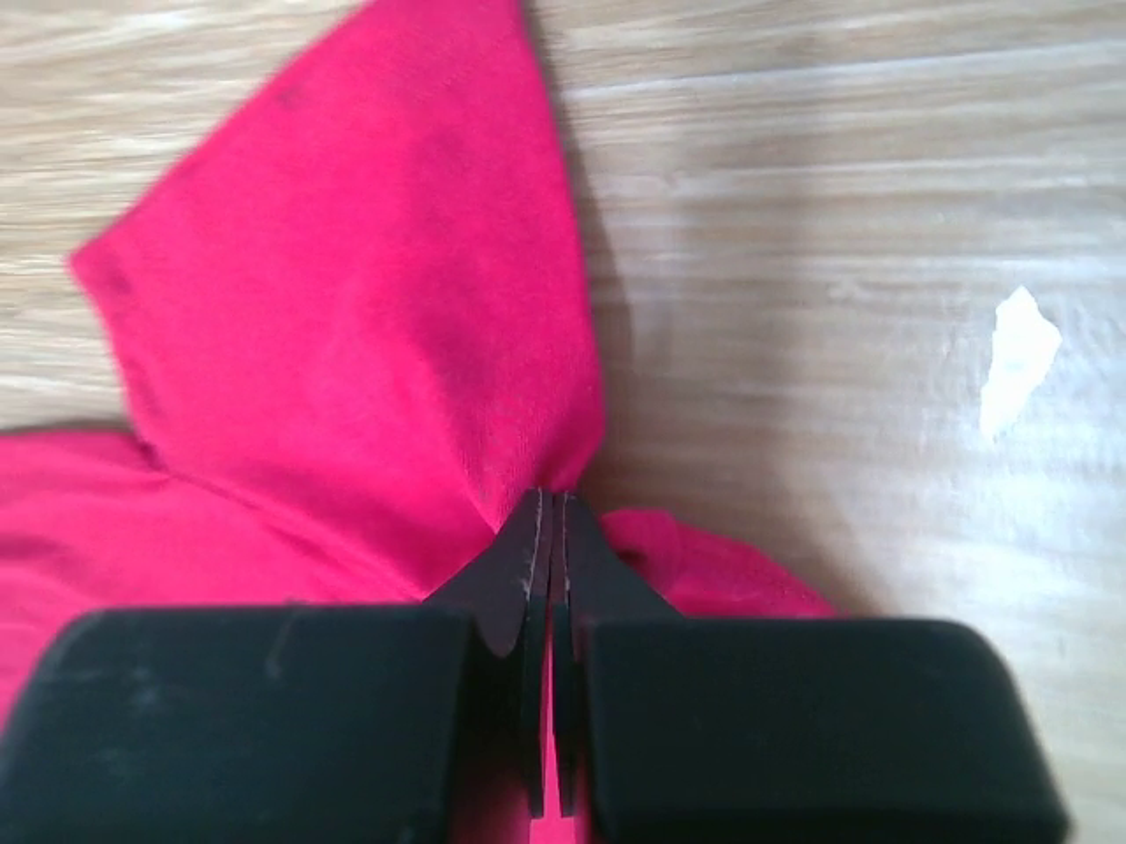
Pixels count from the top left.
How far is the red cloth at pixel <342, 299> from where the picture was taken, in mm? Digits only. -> 185
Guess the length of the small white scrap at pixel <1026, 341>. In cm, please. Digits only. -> 2.5
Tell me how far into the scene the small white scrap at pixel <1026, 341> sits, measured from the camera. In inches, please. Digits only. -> 5.1
